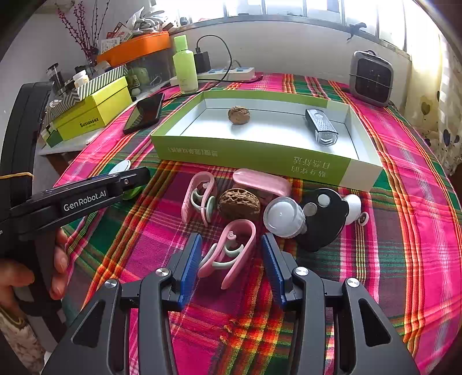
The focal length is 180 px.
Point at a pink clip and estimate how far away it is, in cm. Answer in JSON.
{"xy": [212, 262], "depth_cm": 10.7}
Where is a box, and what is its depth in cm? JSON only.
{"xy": [260, 151], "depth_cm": 15.1}
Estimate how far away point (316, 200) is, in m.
0.120
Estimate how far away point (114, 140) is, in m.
0.274
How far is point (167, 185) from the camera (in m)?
0.177
